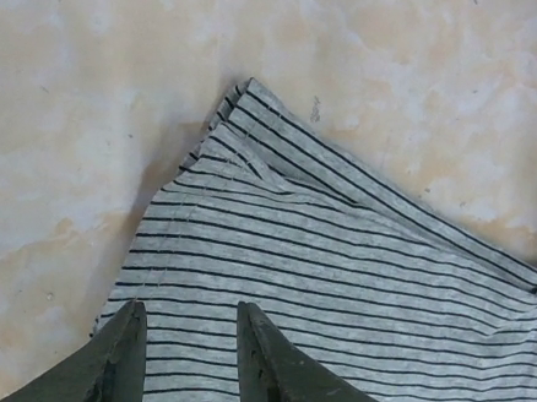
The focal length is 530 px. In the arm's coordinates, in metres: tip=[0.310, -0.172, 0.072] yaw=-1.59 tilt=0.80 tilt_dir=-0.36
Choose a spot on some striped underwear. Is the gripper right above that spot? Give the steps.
Striped underwear: at (446, 326)
Where the gripper would land: (143, 281)
Gap right in the image ≈ 0.151 m
Gap up in the image ≈ -0.031 m
Image right, in the arm's axes = (cos(yaw), sin(yaw)) = (cos(-1.59), sin(-1.59)) = (-0.019, -1.000)
Image up, in the arm's axes = (-sin(yaw), cos(yaw)) = (1.000, -0.019)
Move = gap right * image right + gap up * image up = 0.151 * (-0.019, -1.000) + (-0.031) * (1.000, -0.019) = (-0.034, -0.150) m
Target = tip + move = (0.310, -0.172) + (-0.034, -0.150) = (0.276, -0.322) m
Length of the move = sqrt((-0.034)^2 + (-0.150)^2) = 0.154 m
Lined up (within 0.02 m)? 0.154 >= 0.02, so no
